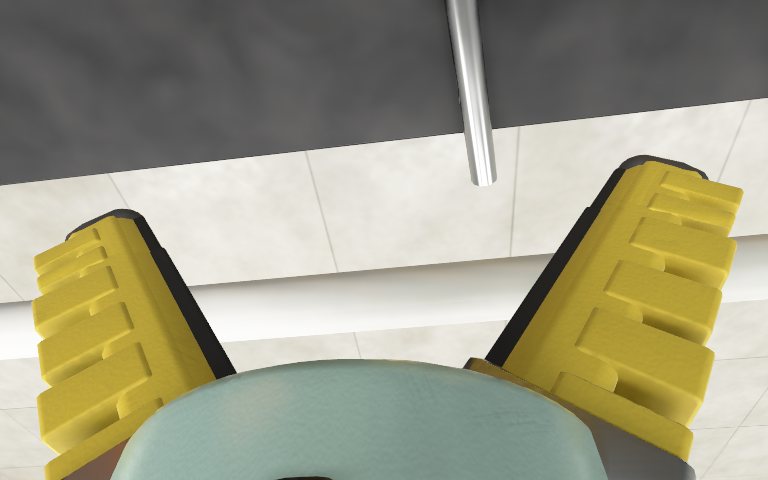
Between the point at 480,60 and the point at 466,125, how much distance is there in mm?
36

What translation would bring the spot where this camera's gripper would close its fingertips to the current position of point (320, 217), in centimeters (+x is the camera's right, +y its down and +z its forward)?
(-20.1, -7.0, 131.9)

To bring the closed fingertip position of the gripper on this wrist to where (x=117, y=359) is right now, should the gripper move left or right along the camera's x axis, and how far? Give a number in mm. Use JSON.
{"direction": "left", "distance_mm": 41}

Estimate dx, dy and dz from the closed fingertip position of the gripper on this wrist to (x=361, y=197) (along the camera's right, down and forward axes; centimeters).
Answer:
(-6.7, -12.9, 126.9)

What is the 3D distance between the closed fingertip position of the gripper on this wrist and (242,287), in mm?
93

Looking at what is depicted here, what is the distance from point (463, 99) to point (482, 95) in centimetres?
1.0

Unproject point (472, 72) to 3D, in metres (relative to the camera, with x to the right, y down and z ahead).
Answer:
(0.046, -0.087, 0.233)

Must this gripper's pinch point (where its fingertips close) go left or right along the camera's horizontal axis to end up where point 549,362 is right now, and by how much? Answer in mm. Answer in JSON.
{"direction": "right", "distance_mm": 25}

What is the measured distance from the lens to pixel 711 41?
238mm

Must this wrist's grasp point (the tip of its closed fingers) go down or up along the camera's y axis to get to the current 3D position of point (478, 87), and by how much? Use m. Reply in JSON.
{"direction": "up", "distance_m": 0.079}

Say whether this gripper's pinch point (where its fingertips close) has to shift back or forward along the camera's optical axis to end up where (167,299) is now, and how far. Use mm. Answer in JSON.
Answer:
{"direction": "back", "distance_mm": 33}

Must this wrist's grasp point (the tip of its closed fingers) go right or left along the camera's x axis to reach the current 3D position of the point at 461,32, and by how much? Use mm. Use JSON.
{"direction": "right", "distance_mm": 40}

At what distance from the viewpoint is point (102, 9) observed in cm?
22.9

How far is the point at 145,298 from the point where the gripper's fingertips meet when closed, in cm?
5.6

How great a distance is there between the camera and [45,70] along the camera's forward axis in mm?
249

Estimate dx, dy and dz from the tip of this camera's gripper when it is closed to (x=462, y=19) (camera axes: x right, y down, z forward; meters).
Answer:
(0.040, -0.104, 0.099)

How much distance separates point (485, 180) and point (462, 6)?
0.100 metres

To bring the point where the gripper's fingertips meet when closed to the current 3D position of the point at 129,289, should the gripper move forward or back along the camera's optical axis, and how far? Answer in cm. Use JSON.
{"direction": "back", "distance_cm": 3.2}

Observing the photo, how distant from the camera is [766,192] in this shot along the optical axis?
136.9 centimetres

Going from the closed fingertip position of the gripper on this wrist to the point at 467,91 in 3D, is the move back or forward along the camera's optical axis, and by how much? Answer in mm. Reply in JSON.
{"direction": "forward", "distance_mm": 122}
